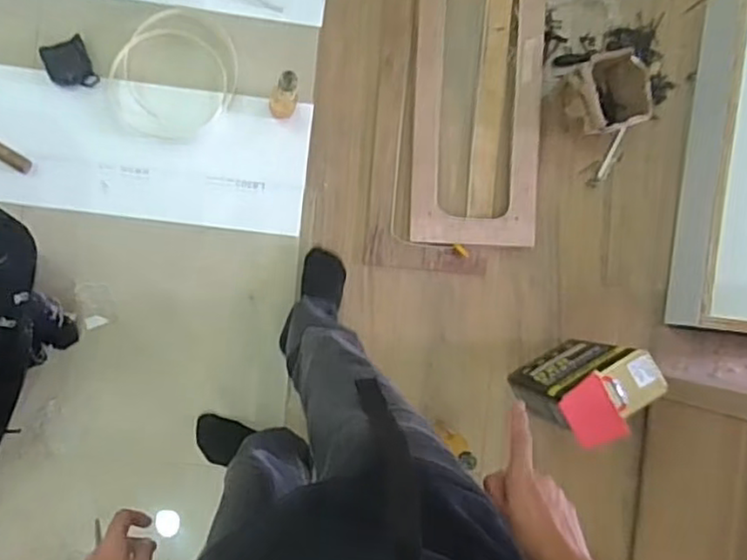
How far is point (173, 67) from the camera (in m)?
1.278
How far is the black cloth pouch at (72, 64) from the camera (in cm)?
127.8
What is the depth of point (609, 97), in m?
1.252
